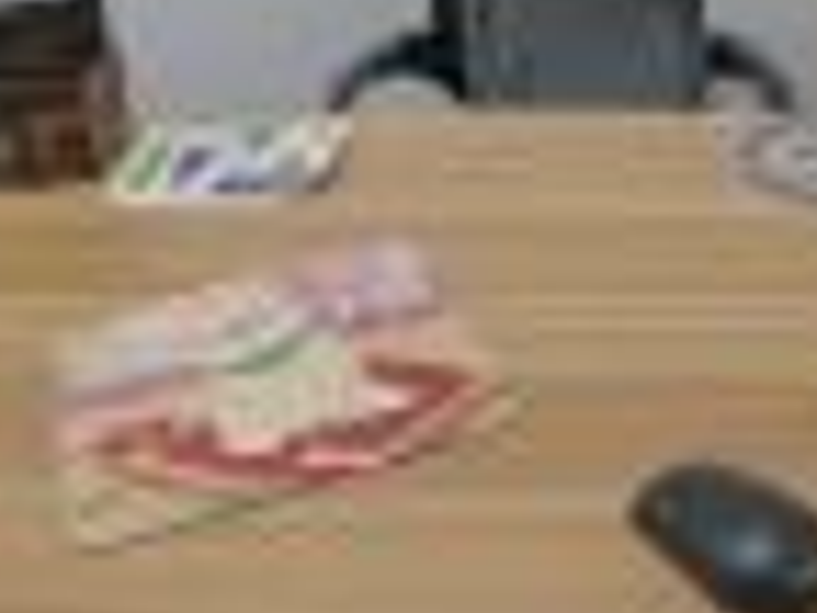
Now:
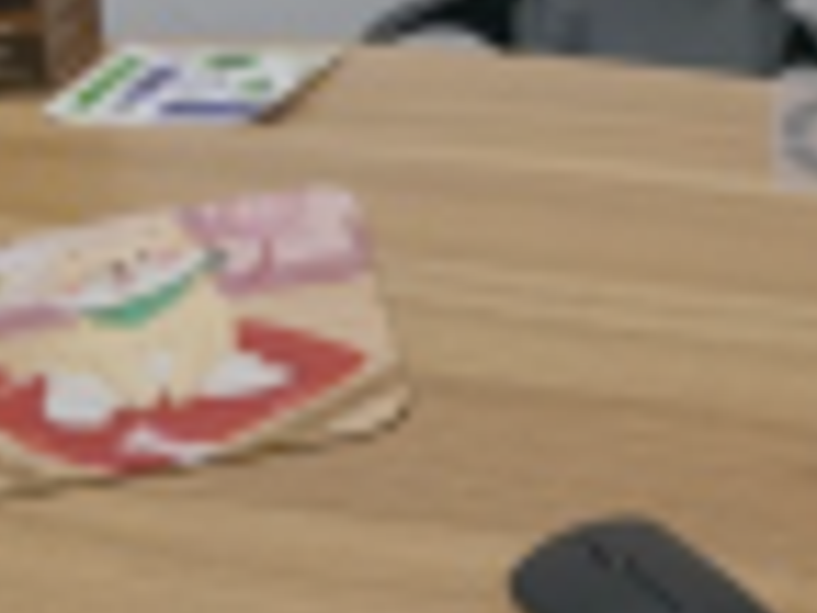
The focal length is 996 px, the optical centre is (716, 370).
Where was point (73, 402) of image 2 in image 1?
[244, 437]
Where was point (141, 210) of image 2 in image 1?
[237, 276]
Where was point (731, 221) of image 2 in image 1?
[716, 239]
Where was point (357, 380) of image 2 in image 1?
[473, 391]
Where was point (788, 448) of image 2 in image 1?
[795, 404]
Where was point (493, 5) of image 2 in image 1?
[440, 50]
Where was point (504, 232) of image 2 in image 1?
[546, 267]
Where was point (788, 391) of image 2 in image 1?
[786, 364]
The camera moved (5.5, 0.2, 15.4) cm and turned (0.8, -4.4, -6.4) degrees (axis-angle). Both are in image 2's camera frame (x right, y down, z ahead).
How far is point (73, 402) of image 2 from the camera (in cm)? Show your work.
Same point in image 1: (244, 437)
Lens distortion: too large to triangulate
Depth by eye ≈ 35.6 cm
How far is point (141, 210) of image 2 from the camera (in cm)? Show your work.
Same point in image 1: (237, 276)
Lens distortion: too large to triangulate
Depth by eye ≈ 48.6 cm
